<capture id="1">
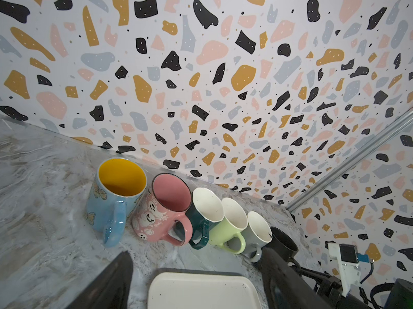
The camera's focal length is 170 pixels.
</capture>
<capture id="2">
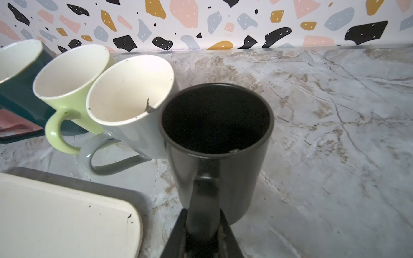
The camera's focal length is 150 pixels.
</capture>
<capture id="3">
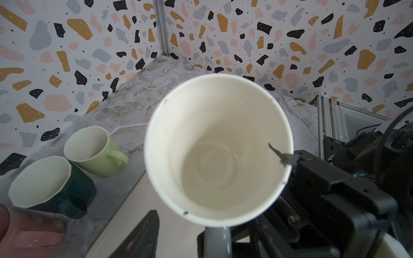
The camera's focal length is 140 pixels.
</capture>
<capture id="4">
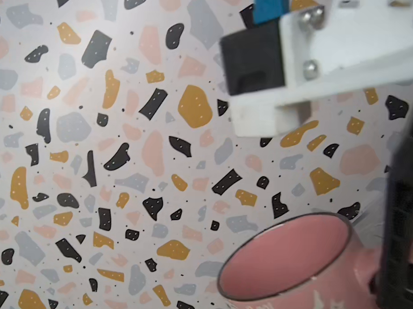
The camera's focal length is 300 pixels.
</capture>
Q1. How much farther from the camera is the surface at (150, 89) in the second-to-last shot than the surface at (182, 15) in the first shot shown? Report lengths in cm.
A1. 20.5 cm.

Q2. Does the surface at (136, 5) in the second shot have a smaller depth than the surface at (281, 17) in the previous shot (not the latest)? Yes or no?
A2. Yes.

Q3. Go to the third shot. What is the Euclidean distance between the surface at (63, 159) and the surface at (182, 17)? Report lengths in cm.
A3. 64.2 cm.

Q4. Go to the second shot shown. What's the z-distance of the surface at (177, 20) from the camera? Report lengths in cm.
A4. 31.8 cm.

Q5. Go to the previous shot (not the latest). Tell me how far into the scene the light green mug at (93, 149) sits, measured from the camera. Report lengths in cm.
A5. 34.4 cm.

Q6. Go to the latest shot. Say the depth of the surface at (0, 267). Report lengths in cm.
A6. 53.3 cm.

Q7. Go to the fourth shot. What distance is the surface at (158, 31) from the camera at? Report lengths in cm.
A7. 51.3 cm.

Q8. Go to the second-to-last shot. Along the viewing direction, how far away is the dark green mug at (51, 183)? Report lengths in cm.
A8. 27.4 cm.

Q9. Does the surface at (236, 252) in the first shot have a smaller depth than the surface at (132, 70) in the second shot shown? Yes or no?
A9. No.

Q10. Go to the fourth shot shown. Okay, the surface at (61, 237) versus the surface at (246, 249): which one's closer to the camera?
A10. The surface at (246, 249).

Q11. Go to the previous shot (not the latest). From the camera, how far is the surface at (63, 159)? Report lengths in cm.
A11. 26.5 cm.

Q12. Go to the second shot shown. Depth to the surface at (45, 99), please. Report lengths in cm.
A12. 13.9 cm.

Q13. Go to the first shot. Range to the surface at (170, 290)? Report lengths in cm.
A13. 31.4 cm.

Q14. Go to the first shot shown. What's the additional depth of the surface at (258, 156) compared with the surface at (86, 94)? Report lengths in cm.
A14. 25.3 cm.

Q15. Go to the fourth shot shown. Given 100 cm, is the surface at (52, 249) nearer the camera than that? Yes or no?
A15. Yes.

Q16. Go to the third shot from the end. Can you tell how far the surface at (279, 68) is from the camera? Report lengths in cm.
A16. 27.1 cm.

